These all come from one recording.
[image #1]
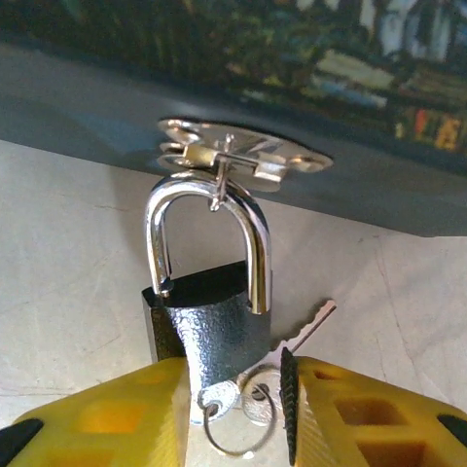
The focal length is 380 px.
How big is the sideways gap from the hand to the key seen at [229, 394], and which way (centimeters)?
Left 0.2cm.
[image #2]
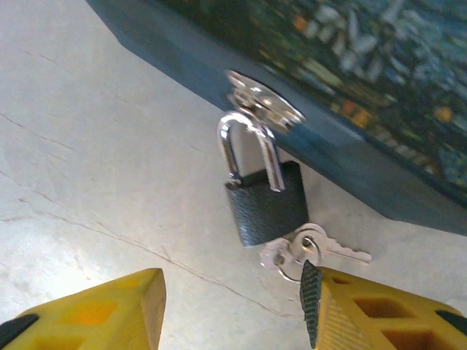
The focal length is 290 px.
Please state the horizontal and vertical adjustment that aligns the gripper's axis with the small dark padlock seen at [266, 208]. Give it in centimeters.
Right 1.3cm, up 0.9cm.
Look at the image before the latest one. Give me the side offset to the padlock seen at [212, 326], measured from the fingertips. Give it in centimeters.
Left 0.6cm.
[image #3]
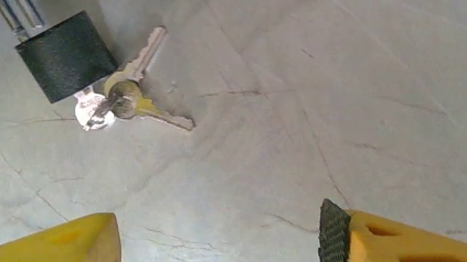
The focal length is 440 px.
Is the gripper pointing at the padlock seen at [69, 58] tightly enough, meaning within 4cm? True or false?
False.
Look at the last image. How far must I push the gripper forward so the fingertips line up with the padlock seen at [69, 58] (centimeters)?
9.3cm.
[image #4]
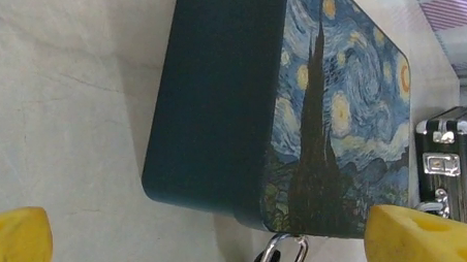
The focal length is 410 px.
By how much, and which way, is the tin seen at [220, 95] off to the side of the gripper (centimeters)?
Right 0.7cm.
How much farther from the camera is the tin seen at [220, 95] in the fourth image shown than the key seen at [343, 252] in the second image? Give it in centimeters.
4.9cm.
